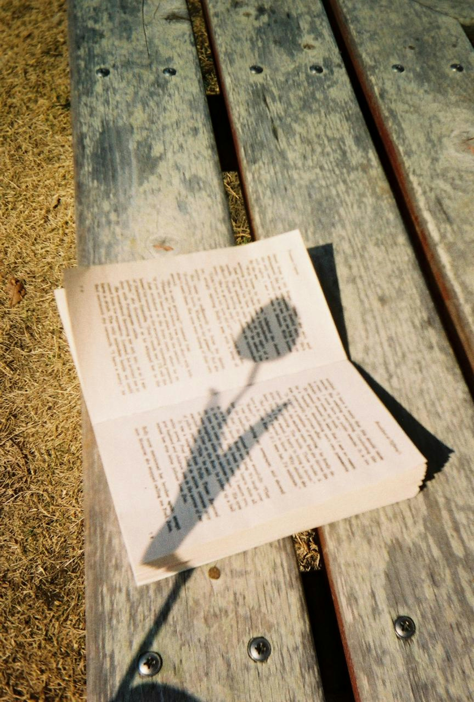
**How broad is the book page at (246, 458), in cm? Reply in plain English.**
The real width of the book page at (246, 458) is roughly 9 cm.

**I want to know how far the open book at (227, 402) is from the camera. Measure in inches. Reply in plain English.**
Measured from the camera, the open book at (227, 402) is 18 in away.

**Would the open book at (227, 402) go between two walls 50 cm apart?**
yes

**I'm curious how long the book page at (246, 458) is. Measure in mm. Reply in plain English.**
From one end to the other, the book page at (246, 458) is roughly 173 mm.

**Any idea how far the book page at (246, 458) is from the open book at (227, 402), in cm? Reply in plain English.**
Going straight from the book page at (246, 458) to the open book at (227, 402) covers 4 cm.

